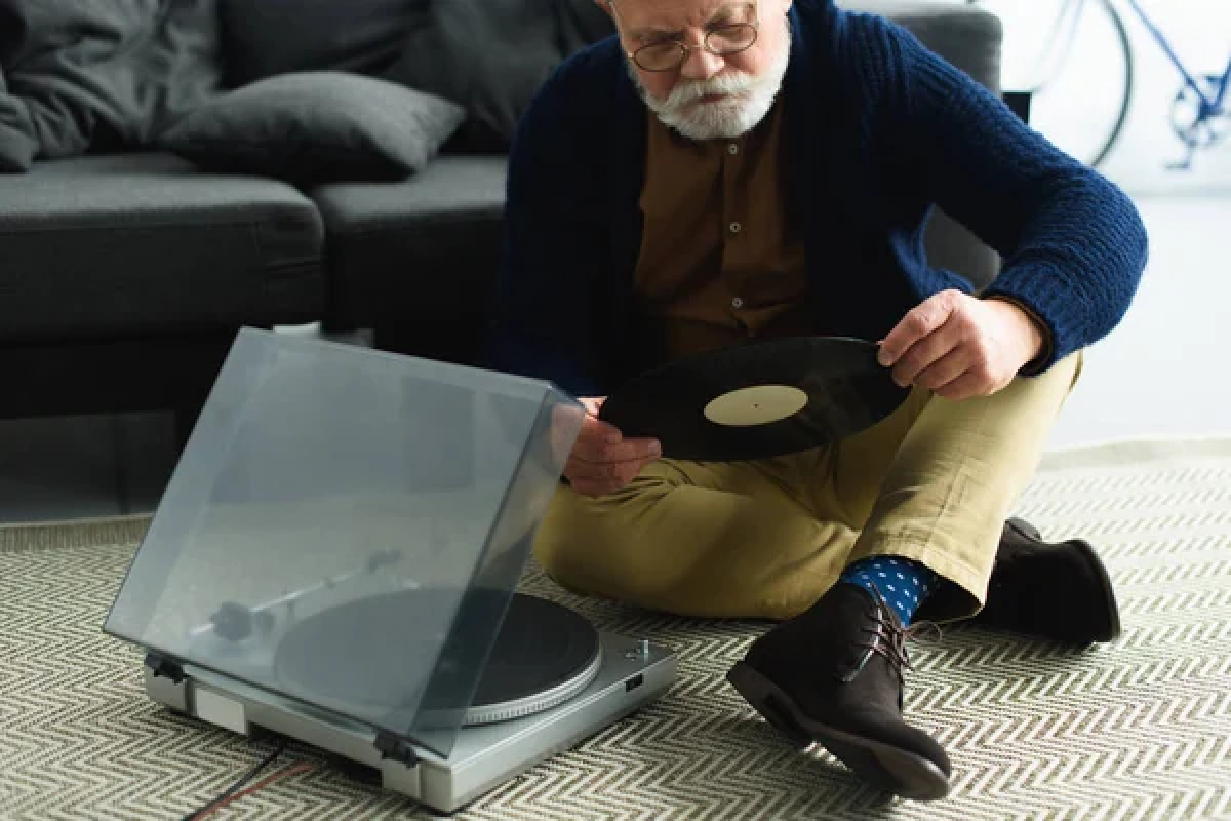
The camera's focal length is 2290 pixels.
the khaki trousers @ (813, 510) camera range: 255.5 cm
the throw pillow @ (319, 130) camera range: 321.8 cm
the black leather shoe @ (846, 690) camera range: 211.7 cm
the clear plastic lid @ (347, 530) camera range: 215.8 cm
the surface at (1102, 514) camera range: 290.1 cm
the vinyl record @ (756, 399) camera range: 224.7 cm
